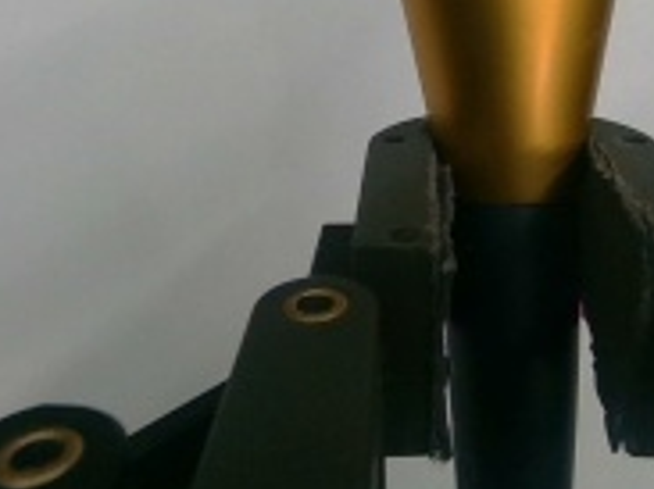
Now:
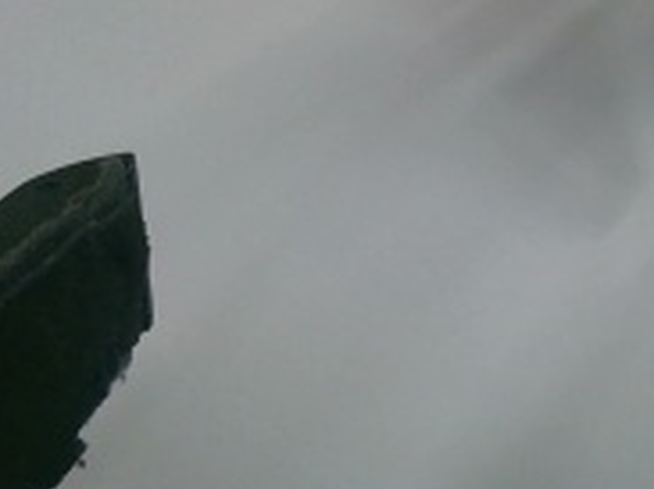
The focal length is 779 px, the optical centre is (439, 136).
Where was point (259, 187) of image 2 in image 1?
hidden
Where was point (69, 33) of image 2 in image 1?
out of view
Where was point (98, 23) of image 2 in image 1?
out of view
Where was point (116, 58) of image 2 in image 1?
out of view
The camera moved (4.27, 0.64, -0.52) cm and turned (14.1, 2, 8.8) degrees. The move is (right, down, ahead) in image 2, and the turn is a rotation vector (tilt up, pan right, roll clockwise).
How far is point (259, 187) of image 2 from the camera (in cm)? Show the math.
Match in image 1: hidden, so can't triangulate
Estimated depth ≈ 25.2 cm
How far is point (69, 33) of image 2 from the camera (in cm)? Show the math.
Match in image 1: out of view, so can't triangulate
Estimated depth ≈ 30.1 cm
